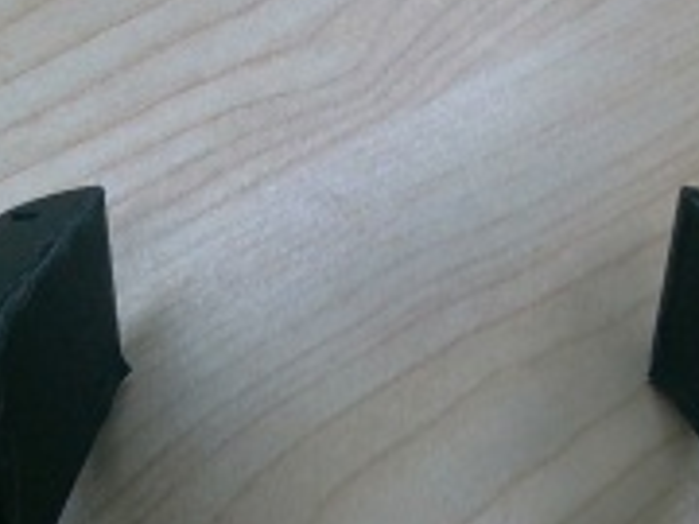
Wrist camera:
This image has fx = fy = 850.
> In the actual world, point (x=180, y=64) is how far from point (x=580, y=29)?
6.2 cm.
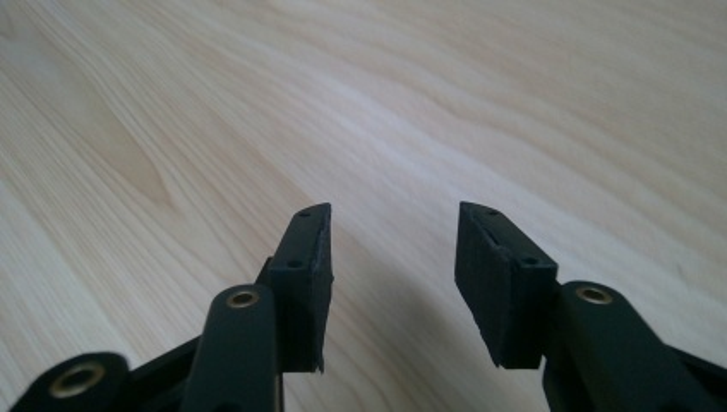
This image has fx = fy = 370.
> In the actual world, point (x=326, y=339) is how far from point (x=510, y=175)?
8.8 cm.
